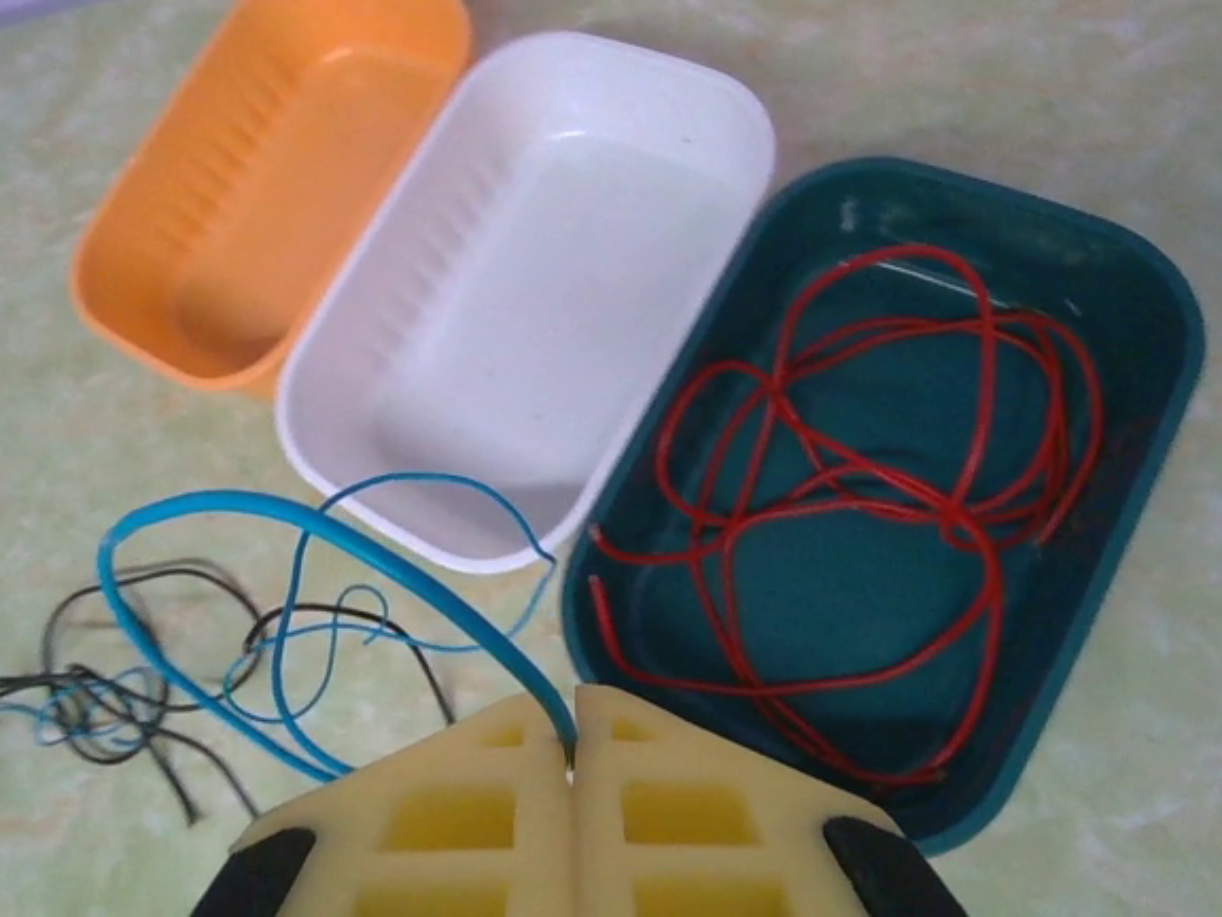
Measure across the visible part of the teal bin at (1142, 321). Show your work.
Actual size ~ 16.3 cm
Edges: (676, 365), (1110, 583)
Size in the image = sqrt((1110 - 676)**2 + (583 - 365)**2) = 486 px
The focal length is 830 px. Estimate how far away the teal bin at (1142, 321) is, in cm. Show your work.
Depth = focal length * actual size / size in the image = 830 * 16.3 / 486 = 27.8 cm
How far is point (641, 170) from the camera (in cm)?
42.9
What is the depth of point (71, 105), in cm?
58.5
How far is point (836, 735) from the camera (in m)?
0.33
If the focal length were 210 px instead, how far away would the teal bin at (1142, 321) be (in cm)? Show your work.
Depth = focal length * actual size / size in the image = 210 * 16.3 / 486 = 7.0 cm
